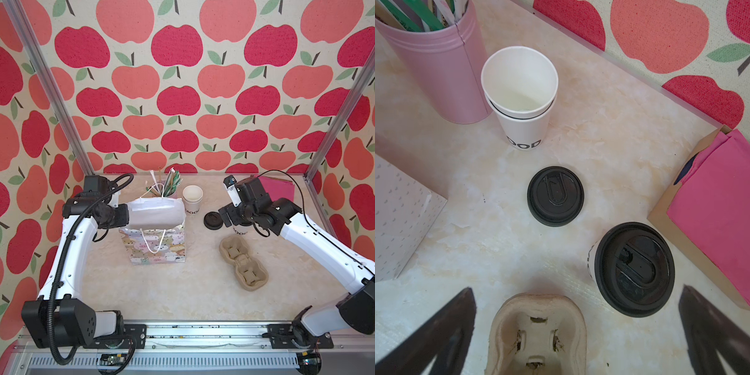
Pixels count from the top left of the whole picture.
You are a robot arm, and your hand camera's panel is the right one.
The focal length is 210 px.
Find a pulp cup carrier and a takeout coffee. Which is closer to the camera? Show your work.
Pulp cup carrier: at (536, 331), depth ~ 26.3 cm
Takeout coffee: at (634, 269), depth ~ 21.2 cm
Comparison: 21.2 < 26.3
Answer: takeout coffee
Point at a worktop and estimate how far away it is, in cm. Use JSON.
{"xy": [501, 243], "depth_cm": 31.0}
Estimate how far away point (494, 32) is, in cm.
41.5
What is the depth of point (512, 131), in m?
0.283
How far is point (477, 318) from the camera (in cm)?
28.0
